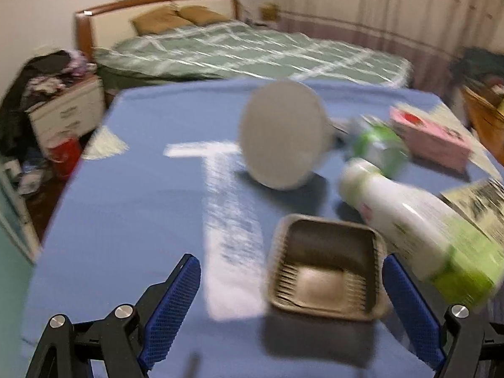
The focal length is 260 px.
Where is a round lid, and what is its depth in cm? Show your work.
Location: (282, 133)
Edges: (252, 178), (313, 90)
Size in the image = sqrt((313 - 252)^2 + (178 - 90)^2) = 107 px
Actual size: about 9.6 cm
Depth = focal length * actual size / size in the image = 260 * 9.6 / 107 = 23.3 cm
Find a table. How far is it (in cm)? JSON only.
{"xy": [131, 217], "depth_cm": 19.3}
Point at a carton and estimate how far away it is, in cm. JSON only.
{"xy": [488, 208], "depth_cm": 19.8}
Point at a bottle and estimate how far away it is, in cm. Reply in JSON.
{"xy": [417, 233], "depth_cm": 14.9}
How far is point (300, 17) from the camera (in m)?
2.77
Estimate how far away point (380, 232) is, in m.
0.18
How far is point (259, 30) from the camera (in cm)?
220.8
